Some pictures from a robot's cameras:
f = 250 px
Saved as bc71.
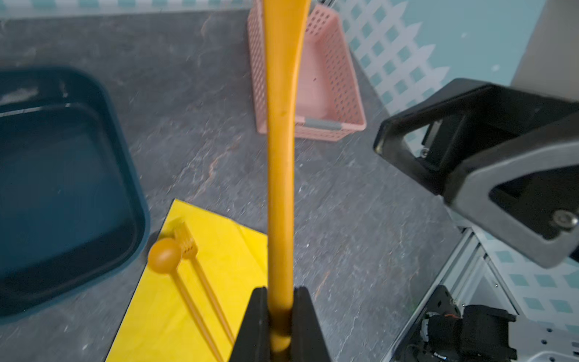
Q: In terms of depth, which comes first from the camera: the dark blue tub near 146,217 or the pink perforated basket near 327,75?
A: Pretty sure it's the dark blue tub.
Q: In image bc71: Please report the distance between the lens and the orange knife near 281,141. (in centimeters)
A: Somewhere near 7.0 cm.
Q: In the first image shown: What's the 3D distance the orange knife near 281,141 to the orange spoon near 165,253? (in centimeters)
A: About 31.7 cm apart.
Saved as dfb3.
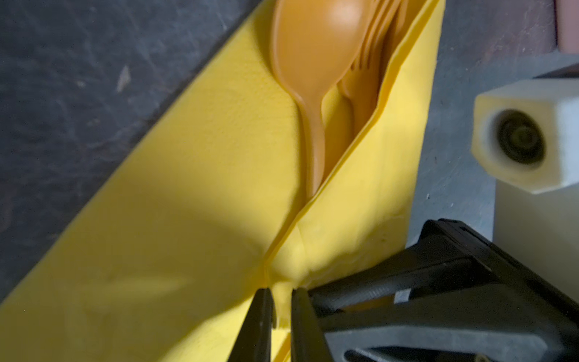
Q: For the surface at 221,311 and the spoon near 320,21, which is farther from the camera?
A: The more distant is the surface at 221,311.
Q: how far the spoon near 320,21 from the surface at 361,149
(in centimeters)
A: Roughly 4.6 cm.
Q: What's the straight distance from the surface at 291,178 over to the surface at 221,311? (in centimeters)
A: My estimate is 5.4 cm.
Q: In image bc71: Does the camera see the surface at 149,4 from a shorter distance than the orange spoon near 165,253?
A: no
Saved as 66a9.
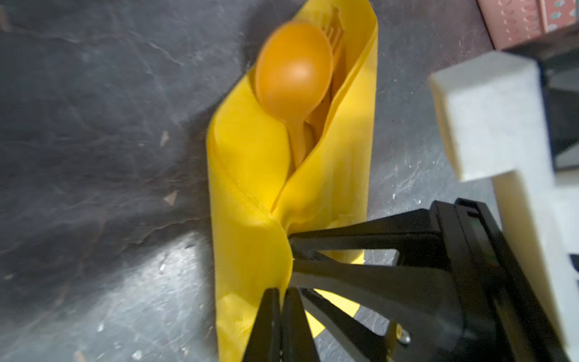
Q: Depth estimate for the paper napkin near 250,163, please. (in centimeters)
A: About 12.3 cm.
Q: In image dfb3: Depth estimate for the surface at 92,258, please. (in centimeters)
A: The camera is 6.6 cm from the surface at 92,258.
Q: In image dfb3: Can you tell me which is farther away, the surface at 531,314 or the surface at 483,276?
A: The surface at 483,276 is the farther one.
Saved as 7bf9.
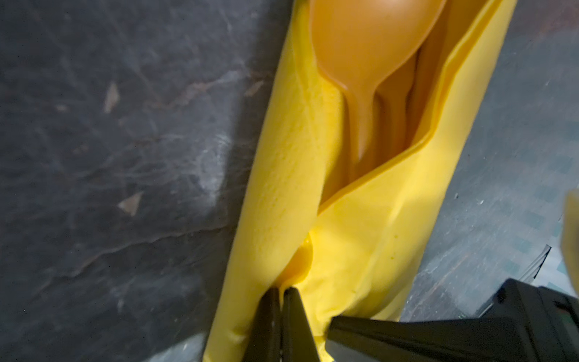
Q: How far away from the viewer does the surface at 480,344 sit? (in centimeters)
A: 10.9 cm from the camera.
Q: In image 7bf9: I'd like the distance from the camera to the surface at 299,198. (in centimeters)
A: Approximately 7.6 cm.
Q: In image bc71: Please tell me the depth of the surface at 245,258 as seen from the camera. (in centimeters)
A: It's 38.2 cm away.
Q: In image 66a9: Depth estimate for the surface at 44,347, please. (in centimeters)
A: Looks like 9.1 cm.
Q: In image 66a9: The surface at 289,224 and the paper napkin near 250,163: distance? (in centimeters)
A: The distance is about 4.3 cm.
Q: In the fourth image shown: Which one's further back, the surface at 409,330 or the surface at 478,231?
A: The surface at 478,231, I'd say.
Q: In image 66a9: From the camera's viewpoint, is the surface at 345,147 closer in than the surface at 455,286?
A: no
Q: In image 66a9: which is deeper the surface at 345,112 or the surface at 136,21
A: The surface at 345,112 is further away.
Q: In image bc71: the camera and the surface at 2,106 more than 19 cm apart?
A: yes
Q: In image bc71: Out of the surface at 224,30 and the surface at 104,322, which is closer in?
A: The surface at 104,322 is in front.
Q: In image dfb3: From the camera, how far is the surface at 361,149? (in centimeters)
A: I'd say 9.7 cm.
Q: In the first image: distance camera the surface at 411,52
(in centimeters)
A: Its depth is about 62.1 cm.
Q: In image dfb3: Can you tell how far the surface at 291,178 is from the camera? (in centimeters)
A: Estimated at 9.5 cm.
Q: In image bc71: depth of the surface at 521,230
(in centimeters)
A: Depth: 10.7 cm.
